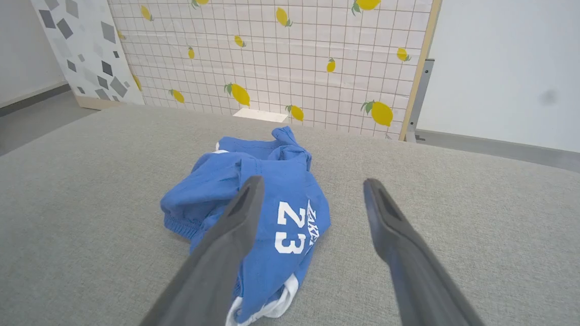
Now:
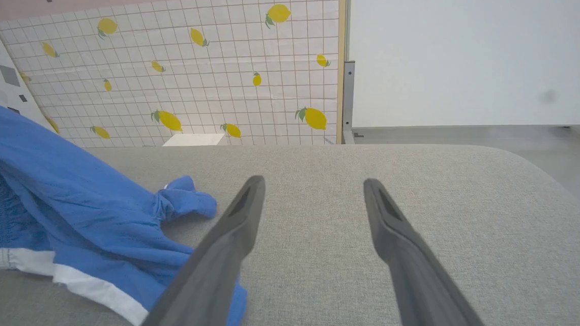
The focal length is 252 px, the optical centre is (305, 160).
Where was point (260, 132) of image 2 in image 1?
[323, 118]
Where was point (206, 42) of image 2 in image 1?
[289, 23]
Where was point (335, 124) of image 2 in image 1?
[401, 123]
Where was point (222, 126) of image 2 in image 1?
[287, 107]
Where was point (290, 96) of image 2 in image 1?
[361, 87]
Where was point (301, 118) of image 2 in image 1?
[367, 111]
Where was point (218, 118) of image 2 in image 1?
[285, 99]
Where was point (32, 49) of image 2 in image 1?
[131, 11]
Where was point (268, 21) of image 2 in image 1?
[355, 8]
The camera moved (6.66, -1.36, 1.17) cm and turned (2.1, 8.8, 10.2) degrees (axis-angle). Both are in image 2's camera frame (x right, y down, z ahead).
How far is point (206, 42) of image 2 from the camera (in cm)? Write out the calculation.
In image 1: (289, 23)
Lens distortion: small
Without the rotation = (289, 23) rotated by (-2.1, -8.8, -10.2) degrees = (227, 39)
Shift in x = 227 - 206 = 21 px
Pixels from centre = 227 - 305 = -78 px
Depth = (focal length * move right - pixels from centre * move ahead) / shift = (252 * 6.66 - (-78) * 1.17) / 21 = (1678.32 - (-91.26)) / 21 = 1769.58 / 21 = 84.3 cm
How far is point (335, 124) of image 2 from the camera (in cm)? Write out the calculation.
In image 1: (401, 123)
Lens distortion: small
Without the rotation = (401, 123) rotated by (-2.1, -8.8, -10.2) degrees = (352, 121)
Shift in x = 352 - 335 = 17 px
Pixels from centre = 352 - 305 = 47 px
Depth = (focal length * move right - pixels from centre * move ahead) / shift = (252 * 6.66 - 47 * 1.17) / 17 = (1678.32 - 54.99) / 17 = 1623.33 / 17 = 95.5 cm
